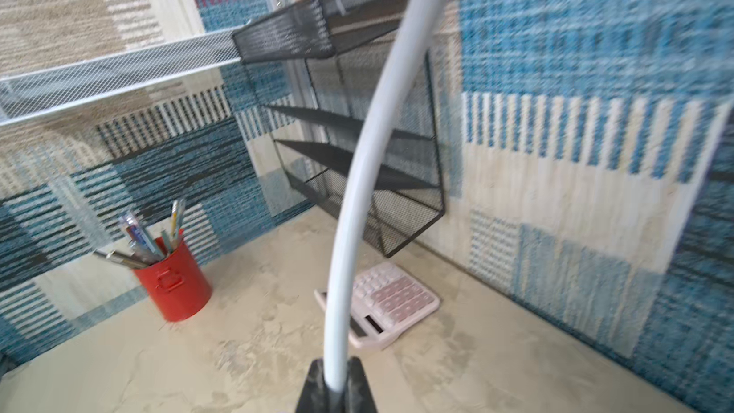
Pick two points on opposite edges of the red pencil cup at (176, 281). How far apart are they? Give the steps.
True size ~ 10.9 cm
Opposite edges: (162, 260), (197, 311)
Size in pixels = sqrt((197 - 162)**2 + (311 - 260)**2) = 62 px
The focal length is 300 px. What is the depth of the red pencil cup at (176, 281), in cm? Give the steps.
Distance = focal length * true size / size in pixels = 300 * 10.9 / 62 = 52.7 cm
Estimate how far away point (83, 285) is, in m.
0.620
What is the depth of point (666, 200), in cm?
25.1
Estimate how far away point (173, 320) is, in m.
0.531
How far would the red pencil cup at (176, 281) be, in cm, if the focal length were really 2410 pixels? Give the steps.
Distance = focal length * true size / size in pixels = 2410 * 10.9 / 62 = 423.7 cm
